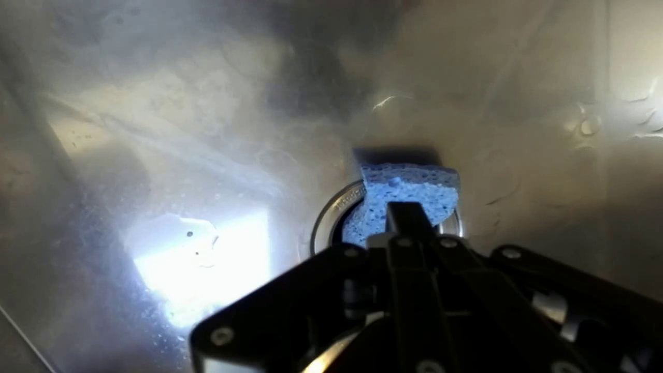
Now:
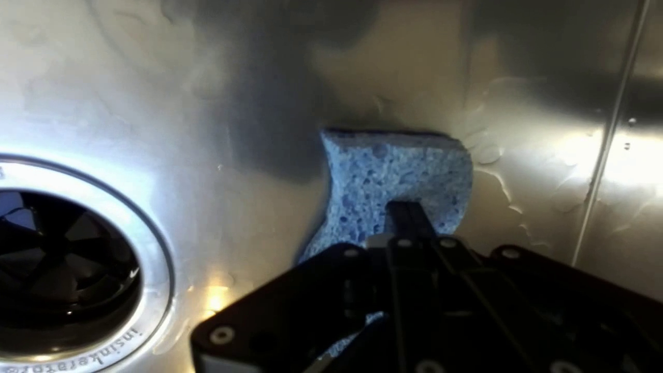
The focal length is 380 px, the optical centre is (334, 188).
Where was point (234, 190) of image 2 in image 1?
[496, 174]
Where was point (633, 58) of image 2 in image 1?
out of view
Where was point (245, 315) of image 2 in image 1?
on the gripper
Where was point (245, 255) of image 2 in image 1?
[500, 214]
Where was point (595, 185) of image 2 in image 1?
out of view
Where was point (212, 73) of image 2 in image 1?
[487, 111]
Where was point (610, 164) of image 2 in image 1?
out of view
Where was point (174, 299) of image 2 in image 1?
hidden
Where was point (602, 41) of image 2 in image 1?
out of view
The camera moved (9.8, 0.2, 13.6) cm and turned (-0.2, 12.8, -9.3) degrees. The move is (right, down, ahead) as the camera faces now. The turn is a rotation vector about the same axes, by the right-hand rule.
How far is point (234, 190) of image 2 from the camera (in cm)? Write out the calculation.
Same point in image 1: (496, 174)
Lens distortion: small
Corrected for the turn = (496, 174) rotated by (0.2, -12.8, 9.3) degrees = (404, 192)
Parallax in x = 404 − 234 = 170 px
Pixels from centre = 404 − 334 = 70 px
Depth = (focal length × move right − pixels from centre × move ahead) ÷ parallax = (380 × 9.8 − 70 × 13.6) ÷ 170 = (3724 − 952) ÷ 170 = 2772 ÷ 170 = 16.3 cm
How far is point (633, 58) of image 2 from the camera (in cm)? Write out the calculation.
Same point in image 1: out of view, so can't triangulate
Depth by eye ≈ 18.0 cm
